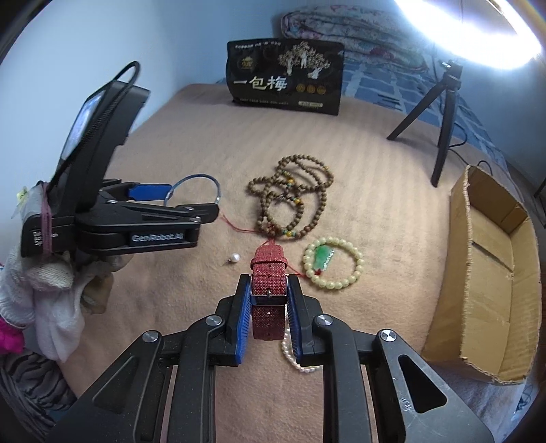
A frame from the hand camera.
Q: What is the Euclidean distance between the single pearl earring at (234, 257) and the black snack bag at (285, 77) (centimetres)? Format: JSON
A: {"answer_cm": 35.1}
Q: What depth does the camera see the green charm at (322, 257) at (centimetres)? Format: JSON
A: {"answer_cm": 20.4}
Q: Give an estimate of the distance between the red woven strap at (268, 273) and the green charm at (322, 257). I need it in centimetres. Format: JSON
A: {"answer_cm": 10.6}
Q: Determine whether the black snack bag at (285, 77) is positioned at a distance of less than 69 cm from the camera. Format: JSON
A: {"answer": true}
